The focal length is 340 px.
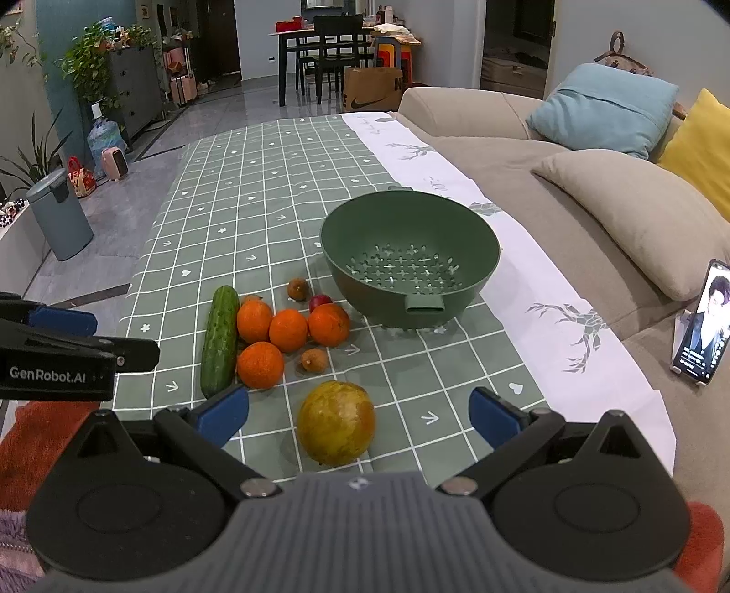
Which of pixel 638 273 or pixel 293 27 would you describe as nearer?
pixel 638 273

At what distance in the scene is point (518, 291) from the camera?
0.412 metres

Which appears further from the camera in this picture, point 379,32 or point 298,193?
point 379,32

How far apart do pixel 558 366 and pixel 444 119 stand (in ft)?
2.738

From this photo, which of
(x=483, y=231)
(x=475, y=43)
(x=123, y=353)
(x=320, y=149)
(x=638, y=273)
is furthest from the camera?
(x=475, y=43)

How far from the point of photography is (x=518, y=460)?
6.4cm

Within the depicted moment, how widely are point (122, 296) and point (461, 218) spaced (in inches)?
45.18

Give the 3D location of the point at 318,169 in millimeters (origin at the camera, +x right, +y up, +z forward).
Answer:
(-86, 283, 658)

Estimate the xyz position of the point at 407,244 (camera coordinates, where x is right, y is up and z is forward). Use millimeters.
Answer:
(64, 86, 459)

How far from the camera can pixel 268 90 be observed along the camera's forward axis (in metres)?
3.371

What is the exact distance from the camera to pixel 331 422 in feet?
0.786

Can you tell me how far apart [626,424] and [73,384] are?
182 millimetres

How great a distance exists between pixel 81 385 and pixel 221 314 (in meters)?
0.248

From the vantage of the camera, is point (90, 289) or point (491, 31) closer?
point (90, 289)

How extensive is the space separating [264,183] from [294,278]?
0.328 metres

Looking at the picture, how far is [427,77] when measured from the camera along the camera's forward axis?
2.320 m

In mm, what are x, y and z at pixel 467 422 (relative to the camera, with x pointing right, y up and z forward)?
(99, -106, 294)

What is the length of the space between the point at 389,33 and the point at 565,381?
2.938 meters

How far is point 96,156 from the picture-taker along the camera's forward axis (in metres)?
1.759

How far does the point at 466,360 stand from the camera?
34.2cm

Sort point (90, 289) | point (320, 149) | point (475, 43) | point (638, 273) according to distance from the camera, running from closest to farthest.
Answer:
1. point (638, 273)
2. point (320, 149)
3. point (90, 289)
4. point (475, 43)

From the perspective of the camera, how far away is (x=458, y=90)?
0.956 meters

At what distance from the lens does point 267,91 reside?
131.28 inches
